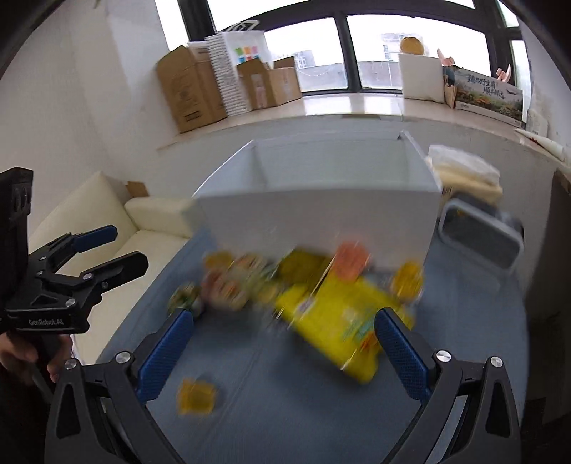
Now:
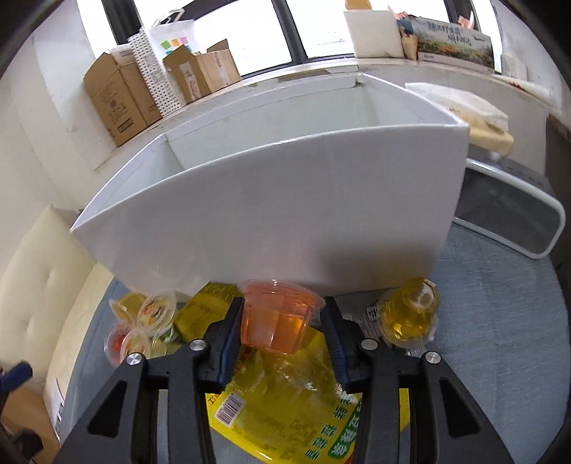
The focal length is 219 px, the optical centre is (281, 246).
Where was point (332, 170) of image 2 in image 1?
[377, 200]
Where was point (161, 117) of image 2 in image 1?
[227, 116]
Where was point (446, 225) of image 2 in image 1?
[428, 235]
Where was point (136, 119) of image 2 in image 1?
[204, 113]
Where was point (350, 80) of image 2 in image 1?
[395, 133]
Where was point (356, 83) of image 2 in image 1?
[398, 137]
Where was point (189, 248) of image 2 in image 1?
[295, 224]
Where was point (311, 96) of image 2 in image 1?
[366, 141]
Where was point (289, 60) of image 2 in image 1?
[345, 86]
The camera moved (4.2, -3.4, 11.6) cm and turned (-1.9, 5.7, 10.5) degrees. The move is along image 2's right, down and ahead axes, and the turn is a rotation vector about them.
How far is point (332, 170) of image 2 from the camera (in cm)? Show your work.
In image 1: (377, 200)
Lens distortion: too large to triangulate
Estimated depth ≈ 8.2 cm
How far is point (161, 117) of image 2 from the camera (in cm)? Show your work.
In image 1: (227, 116)
Lens distortion: too large to triangulate
Estimated depth ≈ 62.0 cm
